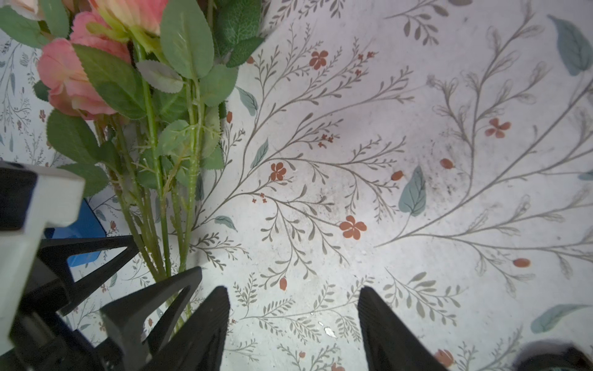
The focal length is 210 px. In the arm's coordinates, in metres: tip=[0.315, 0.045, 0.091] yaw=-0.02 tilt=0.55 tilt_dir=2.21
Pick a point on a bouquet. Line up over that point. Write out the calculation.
Bouquet: pixel (139, 65)
Where the gripper would land: (330, 244)
Gap right in the image ≈ -0.116 m
Gap up in the image ≈ 0.122 m
Image right, in the arm's axes = (cos(yaw), sin(yaw)) = (cos(-0.02), sin(-0.02)) = (1.000, -0.020)
Image up, in the arm's axes = (-sin(yaw), cos(yaw)) = (0.020, 1.000)
Move = gap right × image right + gap up × image up = -0.116 × (1.000, -0.020) + 0.122 × (0.020, 1.000) = (-0.114, 0.124) m
Target = tip + move = (0.315, 0.045) + (-0.114, 0.124) = (0.201, 0.169) m
Length of the move = √((-0.114)² + 0.124²) = 0.168 m
Lined up before moving (within 0.02 m)? 0.168 ≥ 0.02, so no
